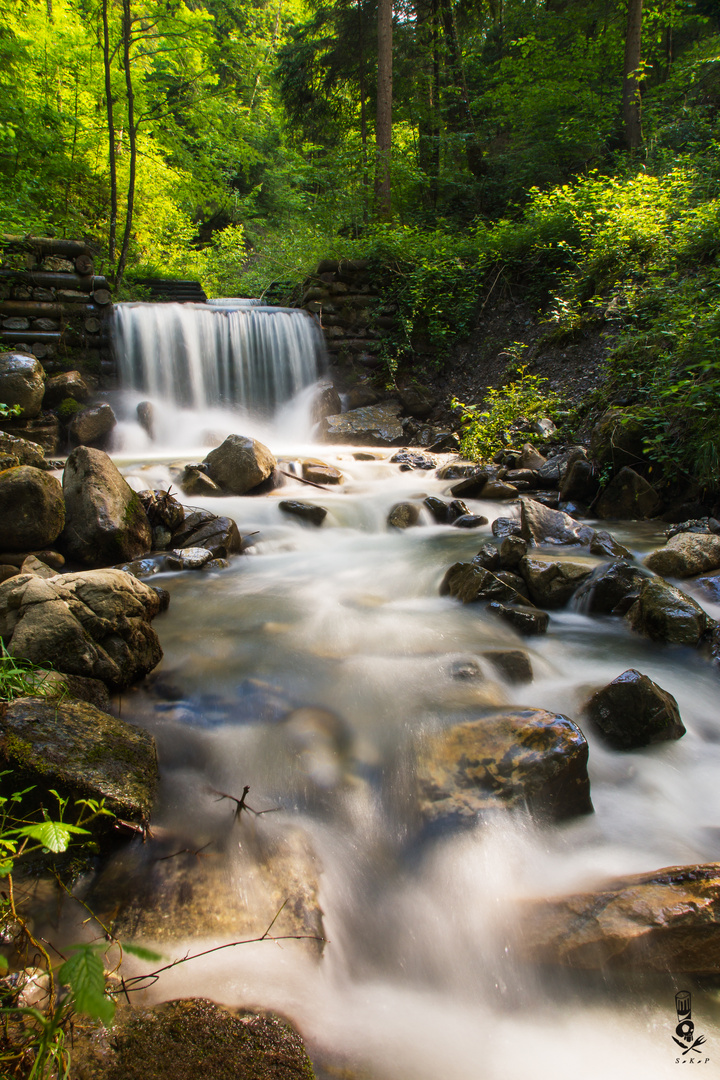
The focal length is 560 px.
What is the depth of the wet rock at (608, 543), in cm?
482.8
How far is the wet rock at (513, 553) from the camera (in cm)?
446.1
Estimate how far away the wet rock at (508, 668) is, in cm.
334.2
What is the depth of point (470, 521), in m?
6.031
